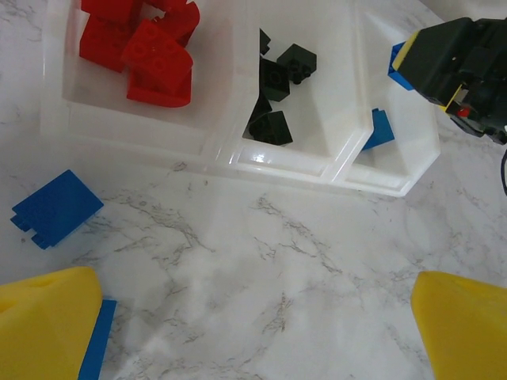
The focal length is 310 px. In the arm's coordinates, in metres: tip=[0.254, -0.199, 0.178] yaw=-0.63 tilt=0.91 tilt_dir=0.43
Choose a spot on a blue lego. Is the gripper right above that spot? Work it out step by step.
Blue lego: at (59, 207)
Spot straight below the gripper: (139, 272)
Offset right in the picture ≈ -0.058 m
Offset up in the picture ≈ 0.038 m
Picture right, in the arm's axes = (cos(yaw), sin(yaw)) = (cos(-0.63), sin(-0.63)) = (0.808, -0.589)
Picture up, in the arm's axes = (-sin(yaw), cos(yaw)) = (0.589, 0.808)
Move = offset right × picture right + offset up × picture up = -0.058 × (0.808, -0.589) + 0.038 × (0.589, 0.808) = (-0.024, 0.065) m
New position = tip + move = (0.254, -0.199) + (-0.024, 0.065) = (0.230, -0.134) m
Distance to move = √((-0.024)² + 0.065²) = 0.069 m
Lined up (within 0.02 m)? 0.069 ≥ 0.02, so no
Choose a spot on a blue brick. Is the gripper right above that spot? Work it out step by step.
Blue brick: at (383, 134)
Spot straight below the gripper: (139, 272)
Offset right in the picture ≈ 0.253 m
Offset up in the picture ≈ 0.157 m
Picture right, in the arm's axes = (cos(yaw), sin(yaw)) = (cos(-0.63), sin(-0.63)) = (0.808, -0.589)
Picture up, in the arm's axes = (-sin(yaw), cos(yaw)) = (0.589, 0.808)
Move = offset right × picture right + offset up × picture up = 0.253 × (0.808, -0.589) + 0.157 × (0.589, 0.808) = (0.297, -0.022) m
New position = tip + move = (0.254, -0.199) + (0.297, -0.022) = (0.551, -0.221) m
Distance to move = √(0.297² + (-0.022)²) = 0.298 m
Lined up (within 0.02 m)? 0.298 ≥ 0.02, so no
